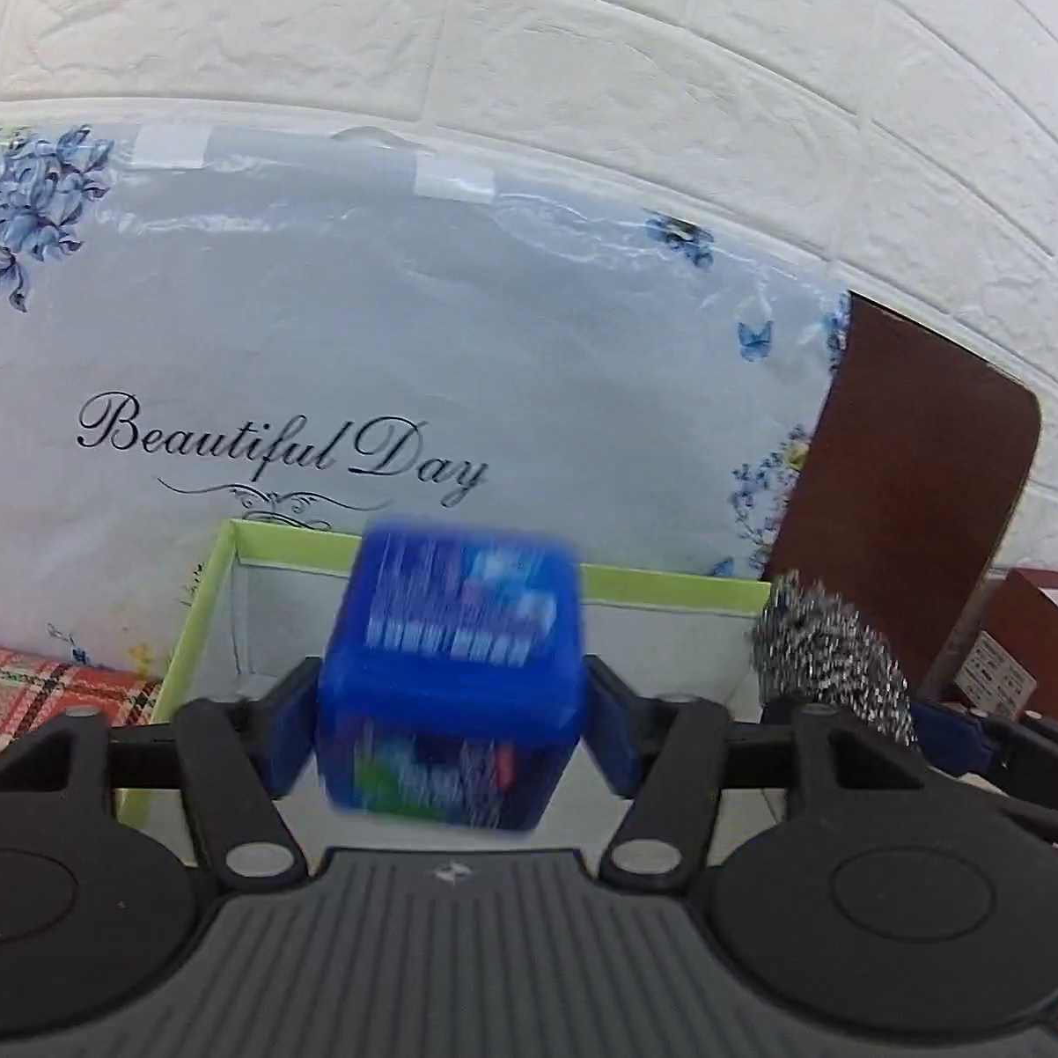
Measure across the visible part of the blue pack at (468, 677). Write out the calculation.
Real size ≈ 4.9 cm
Opposite edges: (325, 655), (584, 695)
Size in the image = sqrt((584 - 325)^2 + (695 - 655)^2) = 262 px
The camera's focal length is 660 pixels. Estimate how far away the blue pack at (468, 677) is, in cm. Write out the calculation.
Depth = focal length * real size / size in the image = 660 * 4.9 / 262 = 12.3 cm
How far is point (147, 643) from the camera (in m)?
0.296
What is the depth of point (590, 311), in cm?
24.2
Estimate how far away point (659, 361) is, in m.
0.253
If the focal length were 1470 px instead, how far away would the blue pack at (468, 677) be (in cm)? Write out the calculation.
Depth = focal length * real size / size in the image = 1470 * 4.9 / 262 = 27.5 cm
